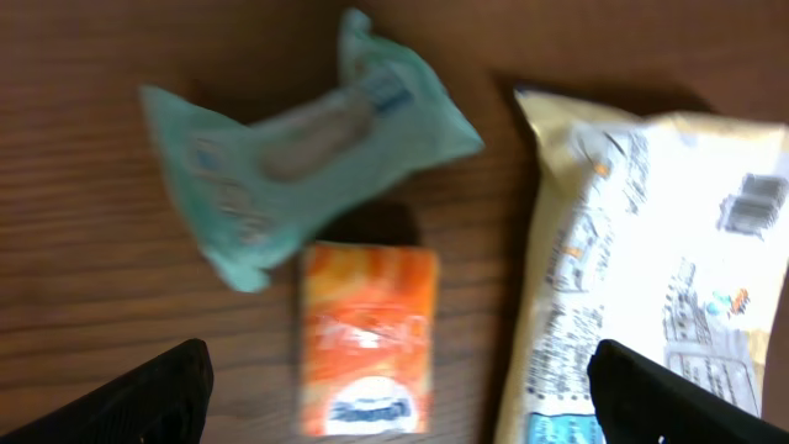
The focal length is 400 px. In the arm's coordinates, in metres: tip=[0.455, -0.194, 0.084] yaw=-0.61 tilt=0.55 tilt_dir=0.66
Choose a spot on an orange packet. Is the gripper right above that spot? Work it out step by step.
Orange packet: pixel (367, 302)
Spot straight below the gripper: (367, 322)
Error right in the image ~ 0.001 m
Error up in the image ~ 0.008 m
Image right, in the arm's axes = (cos(yaw), sin(yaw)) = (cos(-0.61), sin(-0.61)) = (0.820, -0.573)
Image up, in the arm's axes = (-sin(yaw), cos(yaw)) = (0.573, 0.820)
Move = error right * image right + error up * image up = 0.001 * (0.820, -0.573) + 0.008 * (0.573, 0.820) = (0.005, 0.006) m
Goal = tip + move = (0.455, -0.194) + (0.005, 0.006) = (0.460, -0.188) m
Distance to move = sqrt(0.005**2 + 0.006**2) = 0.008 m
Lined up (within 0.02 m)? 0.008 < 0.02, so yes
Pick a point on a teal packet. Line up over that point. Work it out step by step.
Teal packet: pixel (264, 178)
Spot straight below the gripper: (367, 322)
Error right in the image ~ -0.037 m
Error up in the image ~ 0.051 m
Image right, in the arm's axes = (cos(yaw), sin(yaw)) = (cos(-0.61), sin(-0.61)) = (0.820, -0.573)
Image up, in the arm's axes = (-sin(yaw), cos(yaw)) = (0.573, 0.820)
Move = error right * image right + error up * image up = -0.037 * (0.820, -0.573) + 0.051 * (0.573, 0.820) = (-0.001, 0.063) m
Goal = tip + move = (0.455, -0.194) + (-0.001, 0.063) = (0.454, -0.131) m
Distance to move = sqrt((-0.001)**2 + 0.063**2) = 0.063 m
Lined up already (within 0.02 m)? 0.063 >= 0.02, so no
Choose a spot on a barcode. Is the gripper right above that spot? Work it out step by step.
Barcode: pixel (752, 209)
Spot straight below the gripper: (367, 322)
Error right in the image ~ 0.152 m
Error up in the image ~ 0.045 m
Image right, in the arm's axes = (cos(yaw), sin(yaw)) = (cos(-0.61), sin(-0.61)) = (0.820, -0.573)
Image up, in the arm's axes = (-sin(yaw), cos(yaw)) = (0.573, 0.820)
Move = error right * image right + error up * image up = 0.152 * (0.820, -0.573) + 0.045 * (0.573, 0.820) = (0.150, -0.050) m
Goal = tip + move = (0.455, -0.194) + (0.150, -0.050) = (0.605, -0.244) m
Distance to move = sqrt(0.150**2 + (-0.050)**2) = 0.158 m
Lined up (within 0.02 m)? 0.158 >= 0.02, so no
